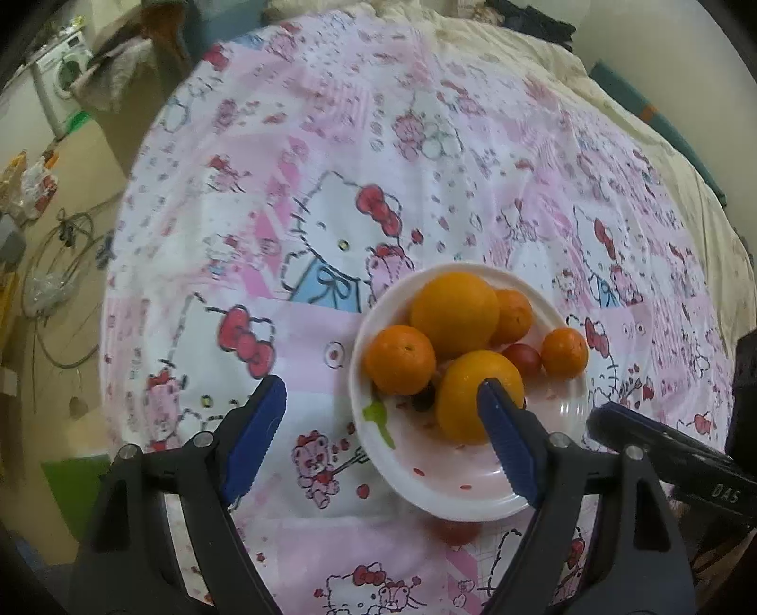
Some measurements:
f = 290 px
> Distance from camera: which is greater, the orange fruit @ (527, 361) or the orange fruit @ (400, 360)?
the orange fruit @ (527, 361)
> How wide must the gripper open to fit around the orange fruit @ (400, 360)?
1.6 inches
